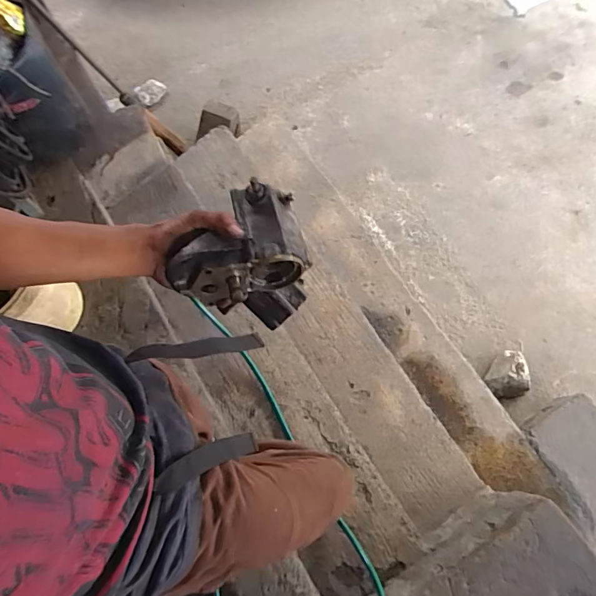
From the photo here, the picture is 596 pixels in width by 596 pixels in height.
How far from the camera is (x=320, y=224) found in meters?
2.468

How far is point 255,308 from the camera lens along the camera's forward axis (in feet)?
1.945

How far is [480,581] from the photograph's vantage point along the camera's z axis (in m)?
1.248

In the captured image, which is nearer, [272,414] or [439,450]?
[272,414]

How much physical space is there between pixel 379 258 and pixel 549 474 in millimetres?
1292

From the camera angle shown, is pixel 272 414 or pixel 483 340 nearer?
pixel 272 414

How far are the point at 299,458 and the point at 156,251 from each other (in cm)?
44.5

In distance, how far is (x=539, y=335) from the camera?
244.1 cm

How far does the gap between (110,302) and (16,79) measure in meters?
0.704

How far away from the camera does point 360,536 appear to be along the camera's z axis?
1.487m

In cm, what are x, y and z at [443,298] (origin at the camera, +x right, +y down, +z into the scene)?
(82.6, 0.2, 250.0)

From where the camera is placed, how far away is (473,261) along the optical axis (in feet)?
8.460

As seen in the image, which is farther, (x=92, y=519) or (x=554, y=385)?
(x=554, y=385)

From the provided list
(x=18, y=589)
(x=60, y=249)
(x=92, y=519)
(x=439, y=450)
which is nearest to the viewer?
(x=18, y=589)

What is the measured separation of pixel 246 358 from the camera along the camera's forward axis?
5.440ft

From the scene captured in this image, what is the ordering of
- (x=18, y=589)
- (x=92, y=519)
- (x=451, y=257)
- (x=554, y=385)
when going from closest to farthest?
(x=18, y=589)
(x=92, y=519)
(x=554, y=385)
(x=451, y=257)

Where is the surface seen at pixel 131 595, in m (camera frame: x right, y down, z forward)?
(-0.173, 0.309, 0.459)

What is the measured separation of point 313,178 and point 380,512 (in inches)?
69.13

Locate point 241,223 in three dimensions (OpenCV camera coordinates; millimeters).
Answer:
(-64, -84, 502)

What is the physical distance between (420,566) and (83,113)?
1974mm

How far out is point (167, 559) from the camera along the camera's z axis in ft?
1.588

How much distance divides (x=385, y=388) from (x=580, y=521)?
1087 millimetres

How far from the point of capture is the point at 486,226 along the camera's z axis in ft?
8.838
